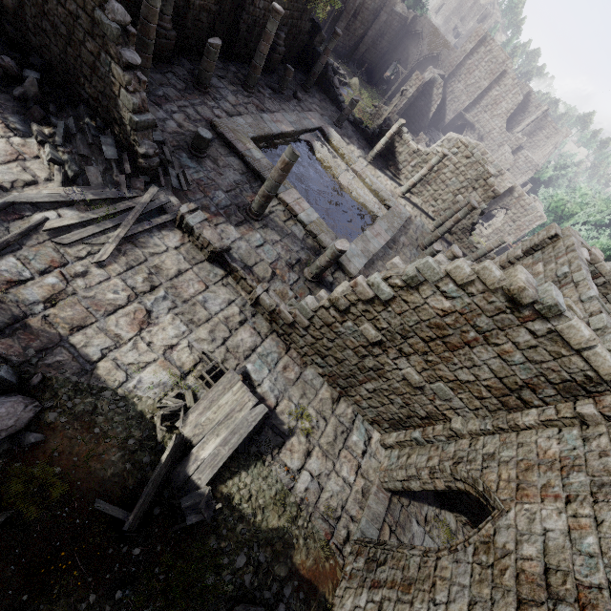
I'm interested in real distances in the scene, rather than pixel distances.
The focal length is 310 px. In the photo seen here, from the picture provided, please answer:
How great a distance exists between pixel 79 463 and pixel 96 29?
10.6 metres

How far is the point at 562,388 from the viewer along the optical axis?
21.6 ft

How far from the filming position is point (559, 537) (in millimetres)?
5184

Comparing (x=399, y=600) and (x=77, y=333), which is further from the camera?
(x=77, y=333)

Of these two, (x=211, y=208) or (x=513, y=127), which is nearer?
(x=211, y=208)

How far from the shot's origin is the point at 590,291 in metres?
9.30

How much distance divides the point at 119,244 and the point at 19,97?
5.51 metres

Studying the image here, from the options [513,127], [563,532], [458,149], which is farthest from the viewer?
[513,127]

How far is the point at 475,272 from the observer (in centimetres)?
637

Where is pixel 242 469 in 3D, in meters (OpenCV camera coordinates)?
(-1.62, 4.23, 7.89)

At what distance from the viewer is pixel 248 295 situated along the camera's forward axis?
10656 millimetres

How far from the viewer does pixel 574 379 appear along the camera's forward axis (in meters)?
6.38

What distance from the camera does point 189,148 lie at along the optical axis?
12.3 m

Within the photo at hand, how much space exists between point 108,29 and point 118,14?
436 mm

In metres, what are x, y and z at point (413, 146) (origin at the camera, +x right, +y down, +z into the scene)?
(8.10, -11.89, 22.84)

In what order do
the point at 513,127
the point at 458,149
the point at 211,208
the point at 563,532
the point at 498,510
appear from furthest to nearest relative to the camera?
1. the point at 513,127
2. the point at 458,149
3. the point at 211,208
4. the point at 498,510
5. the point at 563,532

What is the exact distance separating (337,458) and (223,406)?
4.19 meters

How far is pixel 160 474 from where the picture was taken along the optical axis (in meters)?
6.50

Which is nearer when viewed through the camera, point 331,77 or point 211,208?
point 211,208

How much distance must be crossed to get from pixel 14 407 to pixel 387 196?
20.6m

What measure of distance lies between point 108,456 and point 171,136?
11.6 meters

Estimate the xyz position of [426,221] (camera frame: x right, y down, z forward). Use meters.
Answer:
(9.10, -6.30, 23.03)

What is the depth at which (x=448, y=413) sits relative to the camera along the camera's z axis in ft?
28.4
